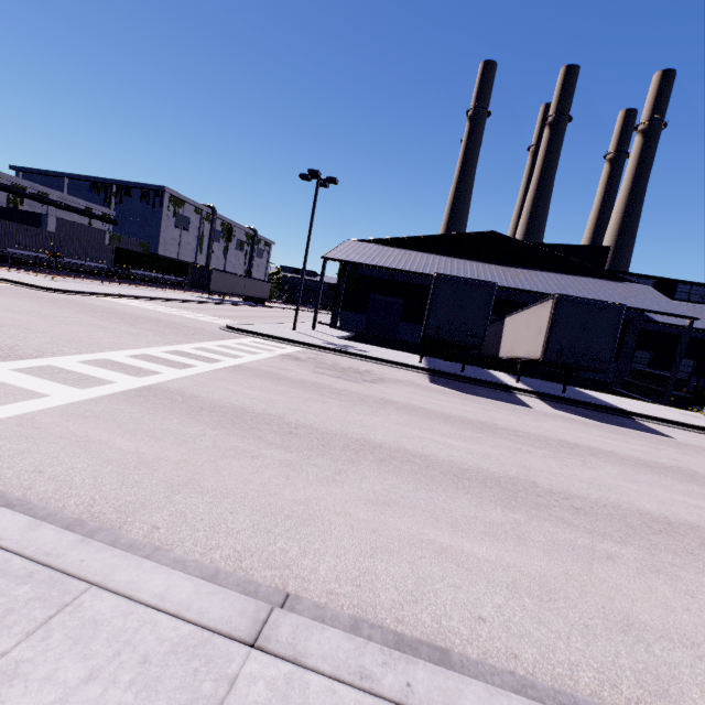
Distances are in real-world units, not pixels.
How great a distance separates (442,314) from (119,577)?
46.4ft

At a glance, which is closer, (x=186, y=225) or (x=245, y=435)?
(x=245, y=435)

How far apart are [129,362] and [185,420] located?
4.32 m

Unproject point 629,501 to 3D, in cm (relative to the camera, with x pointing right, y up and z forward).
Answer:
(506, -272, 643)

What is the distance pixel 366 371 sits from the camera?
14719 mm

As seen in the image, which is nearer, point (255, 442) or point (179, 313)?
point (255, 442)

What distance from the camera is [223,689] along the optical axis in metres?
2.03

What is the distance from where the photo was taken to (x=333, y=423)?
7641 millimetres

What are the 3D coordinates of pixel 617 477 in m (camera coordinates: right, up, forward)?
(5.71, -2.69, 7.60)

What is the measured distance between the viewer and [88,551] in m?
2.78

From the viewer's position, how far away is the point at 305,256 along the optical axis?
22781mm

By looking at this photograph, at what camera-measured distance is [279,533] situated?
12.6ft

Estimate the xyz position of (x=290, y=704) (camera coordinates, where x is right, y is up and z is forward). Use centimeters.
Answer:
(-36, -201, 202)

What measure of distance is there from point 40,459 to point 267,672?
403 cm

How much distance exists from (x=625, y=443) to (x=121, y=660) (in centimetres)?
1304

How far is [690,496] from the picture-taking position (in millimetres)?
7293

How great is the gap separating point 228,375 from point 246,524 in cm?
673

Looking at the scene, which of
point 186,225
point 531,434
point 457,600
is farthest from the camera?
point 186,225

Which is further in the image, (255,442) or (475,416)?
(475,416)

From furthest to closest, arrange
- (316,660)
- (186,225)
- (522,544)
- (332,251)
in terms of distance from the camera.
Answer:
(186,225)
(332,251)
(522,544)
(316,660)

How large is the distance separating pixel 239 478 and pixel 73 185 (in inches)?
3142

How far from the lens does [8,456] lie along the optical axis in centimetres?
429

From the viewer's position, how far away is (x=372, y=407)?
376 inches
